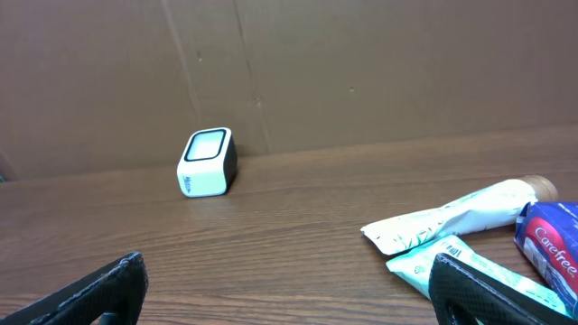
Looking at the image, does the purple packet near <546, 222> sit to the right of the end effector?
Yes
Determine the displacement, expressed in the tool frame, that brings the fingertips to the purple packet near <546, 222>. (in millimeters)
230 millimeters right, 85 millimeters down, 142 millimeters forward
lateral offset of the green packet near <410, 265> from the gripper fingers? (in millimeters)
121 millimeters right
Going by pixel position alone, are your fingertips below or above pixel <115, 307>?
Above
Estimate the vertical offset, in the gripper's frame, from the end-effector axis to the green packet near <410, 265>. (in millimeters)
141 millimeters down
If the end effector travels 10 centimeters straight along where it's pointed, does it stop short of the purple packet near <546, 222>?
Yes
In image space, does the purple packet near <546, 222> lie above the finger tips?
Yes
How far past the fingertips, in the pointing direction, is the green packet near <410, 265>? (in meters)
0.147 meters
